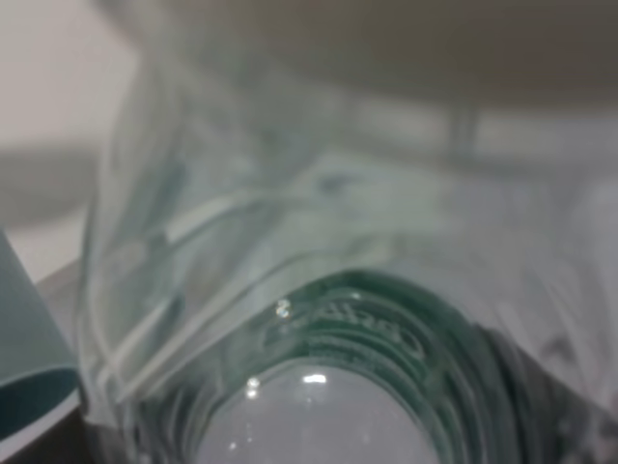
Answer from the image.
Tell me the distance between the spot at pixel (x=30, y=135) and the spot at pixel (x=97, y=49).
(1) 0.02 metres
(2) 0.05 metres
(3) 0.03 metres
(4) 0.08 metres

2

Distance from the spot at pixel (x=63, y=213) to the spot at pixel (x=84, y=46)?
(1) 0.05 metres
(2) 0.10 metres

2

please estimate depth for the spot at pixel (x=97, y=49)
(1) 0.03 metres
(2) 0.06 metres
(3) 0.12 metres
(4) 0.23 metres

4

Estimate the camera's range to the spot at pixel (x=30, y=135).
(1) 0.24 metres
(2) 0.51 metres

1

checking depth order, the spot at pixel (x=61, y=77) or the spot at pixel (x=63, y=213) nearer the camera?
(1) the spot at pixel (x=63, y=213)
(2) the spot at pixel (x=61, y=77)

2

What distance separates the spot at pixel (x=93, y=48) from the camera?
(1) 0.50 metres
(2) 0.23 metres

2

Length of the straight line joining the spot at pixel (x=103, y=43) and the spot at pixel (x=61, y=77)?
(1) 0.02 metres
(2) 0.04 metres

1

